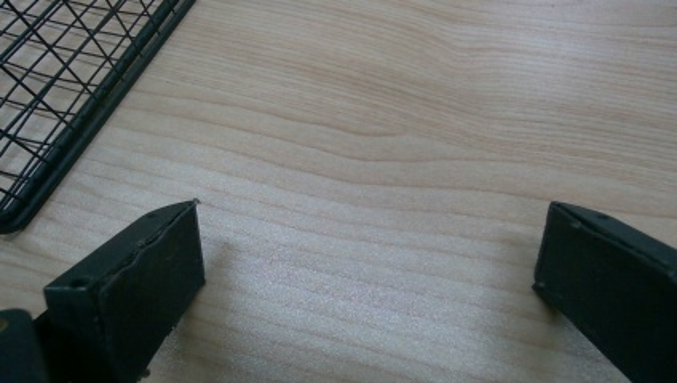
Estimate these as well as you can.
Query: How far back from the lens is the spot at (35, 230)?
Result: 4.0 in.
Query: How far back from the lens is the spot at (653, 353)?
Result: 2.3 in.
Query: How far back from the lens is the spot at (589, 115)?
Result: 4.8 in.
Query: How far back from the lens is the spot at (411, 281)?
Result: 3.7 in.
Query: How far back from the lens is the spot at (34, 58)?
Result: 5.2 in.
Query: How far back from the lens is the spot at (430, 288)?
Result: 3.7 in.
